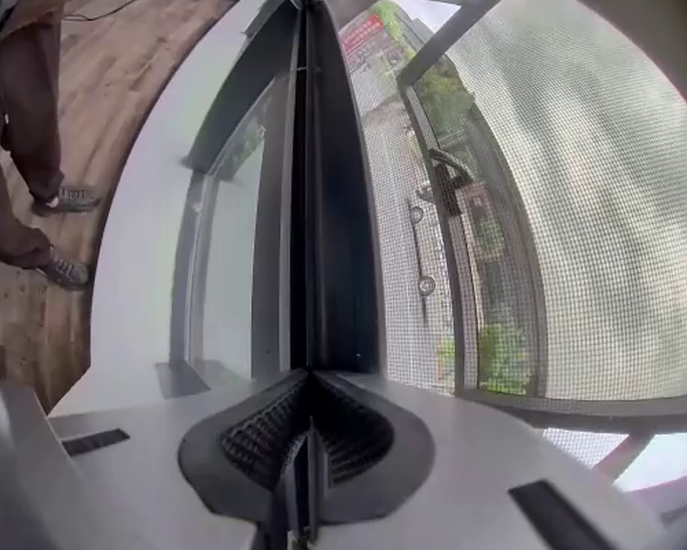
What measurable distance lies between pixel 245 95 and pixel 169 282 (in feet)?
2.382

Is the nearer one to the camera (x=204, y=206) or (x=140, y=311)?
(x=140, y=311)

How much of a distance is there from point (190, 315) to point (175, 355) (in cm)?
17.0

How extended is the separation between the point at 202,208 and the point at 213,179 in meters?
0.142

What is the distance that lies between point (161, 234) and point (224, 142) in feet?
1.474

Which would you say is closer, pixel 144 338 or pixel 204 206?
pixel 144 338

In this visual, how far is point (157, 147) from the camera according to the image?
595 mm

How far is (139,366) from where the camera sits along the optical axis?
494 mm

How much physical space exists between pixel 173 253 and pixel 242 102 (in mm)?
622

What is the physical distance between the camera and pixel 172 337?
613 millimetres

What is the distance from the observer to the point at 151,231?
1.927ft

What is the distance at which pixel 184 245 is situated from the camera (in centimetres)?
69.2

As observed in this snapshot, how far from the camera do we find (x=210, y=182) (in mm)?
771

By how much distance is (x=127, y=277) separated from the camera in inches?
19.86

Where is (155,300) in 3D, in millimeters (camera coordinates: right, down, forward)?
(-694, 104, 583)

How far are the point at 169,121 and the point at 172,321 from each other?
0.945 meters

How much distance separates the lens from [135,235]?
1.756 ft

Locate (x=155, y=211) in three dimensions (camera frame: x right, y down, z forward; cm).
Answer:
(-74.3, -25.7, 60.2)

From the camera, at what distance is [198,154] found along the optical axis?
2.177ft

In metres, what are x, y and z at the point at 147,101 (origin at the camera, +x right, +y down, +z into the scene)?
(-0.929, -0.870, 0.541)
